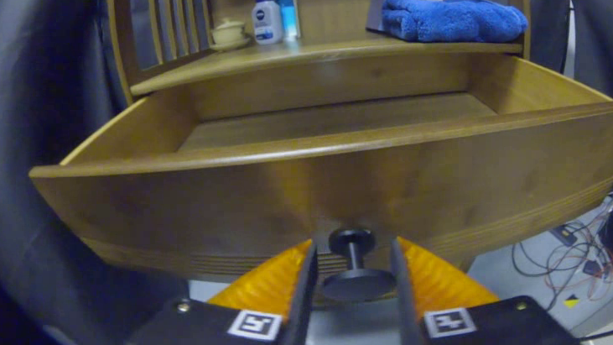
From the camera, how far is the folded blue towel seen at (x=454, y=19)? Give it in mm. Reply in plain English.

It's about 220 millimetres away.

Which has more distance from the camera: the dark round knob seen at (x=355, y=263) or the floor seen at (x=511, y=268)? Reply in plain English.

The floor, I'd say.

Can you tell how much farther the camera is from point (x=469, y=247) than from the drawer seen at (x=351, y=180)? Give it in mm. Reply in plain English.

Point (x=469, y=247) sits 41 millimetres further back.

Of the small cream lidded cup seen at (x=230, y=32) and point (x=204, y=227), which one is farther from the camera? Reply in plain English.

The small cream lidded cup seen at (x=230, y=32), I'd say.

